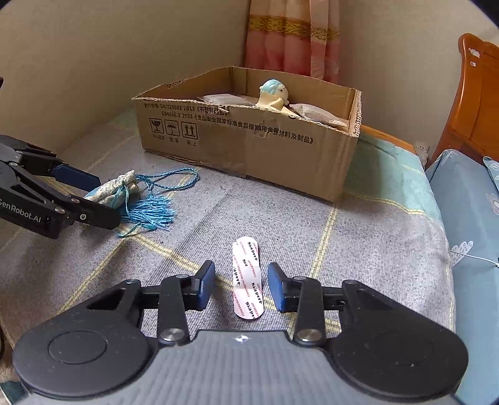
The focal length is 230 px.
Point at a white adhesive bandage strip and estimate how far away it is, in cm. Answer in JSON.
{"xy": [244, 250], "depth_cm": 17.8}
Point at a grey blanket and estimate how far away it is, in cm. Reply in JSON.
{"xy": [358, 250], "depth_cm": 18.1}
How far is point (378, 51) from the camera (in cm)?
72.8
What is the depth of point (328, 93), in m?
0.343
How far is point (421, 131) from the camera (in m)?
0.858
